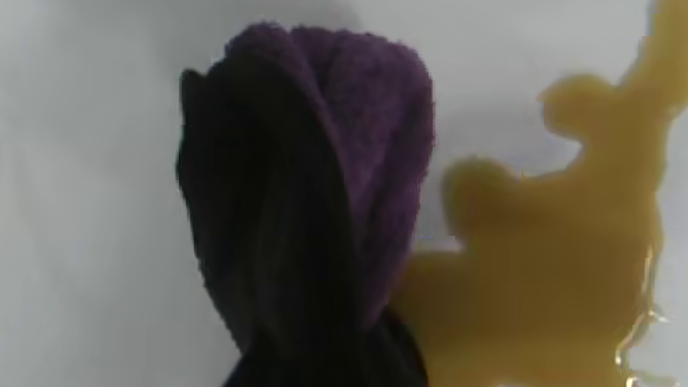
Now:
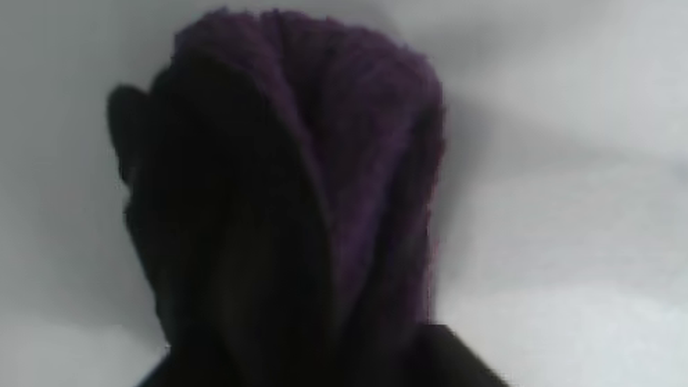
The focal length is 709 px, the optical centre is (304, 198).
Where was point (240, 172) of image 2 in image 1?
moved
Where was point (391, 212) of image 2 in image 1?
moved
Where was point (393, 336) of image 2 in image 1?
moved
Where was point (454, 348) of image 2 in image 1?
on the gripper
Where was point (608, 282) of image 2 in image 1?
out of view
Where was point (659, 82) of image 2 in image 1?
out of view
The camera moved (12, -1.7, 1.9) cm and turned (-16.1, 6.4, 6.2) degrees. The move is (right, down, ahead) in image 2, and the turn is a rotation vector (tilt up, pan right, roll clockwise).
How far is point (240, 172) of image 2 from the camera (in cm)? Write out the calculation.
Match in image 1: it moved, so can't triangulate
Depth by eye ≈ 10.4 cm
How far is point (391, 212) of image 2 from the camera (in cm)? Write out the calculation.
Match in image 1: it moved, so can't triangulate
Depth by eye ≈ 10.7 cm
